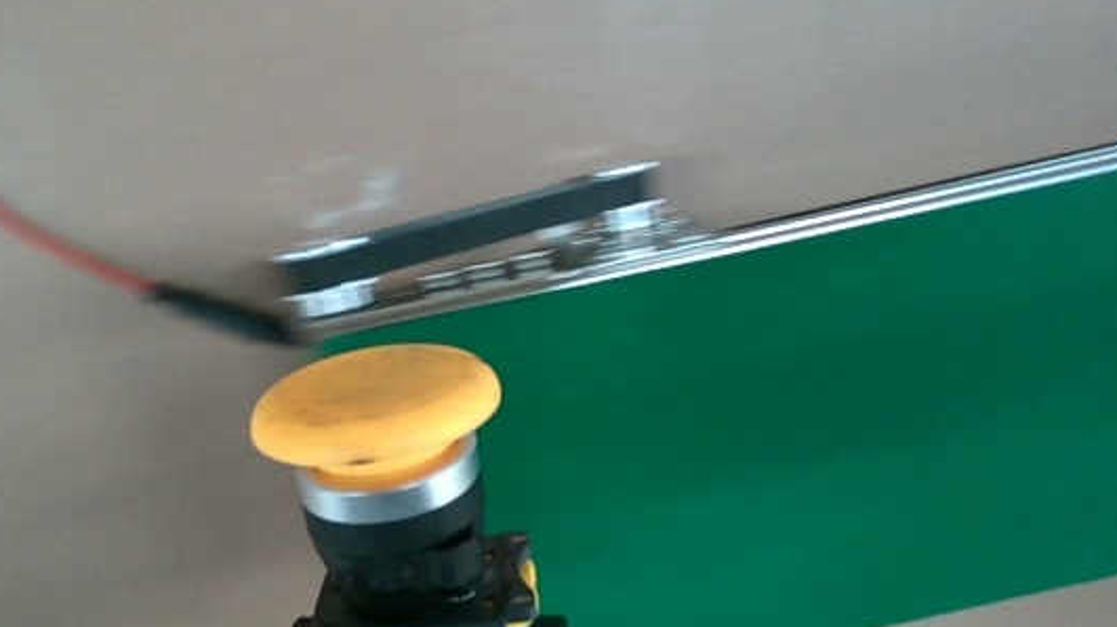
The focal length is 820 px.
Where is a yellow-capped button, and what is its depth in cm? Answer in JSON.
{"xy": [371, 417], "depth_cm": 11.4}
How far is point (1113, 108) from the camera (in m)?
0.314
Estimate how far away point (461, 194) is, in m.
0.306
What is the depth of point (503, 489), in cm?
26.7
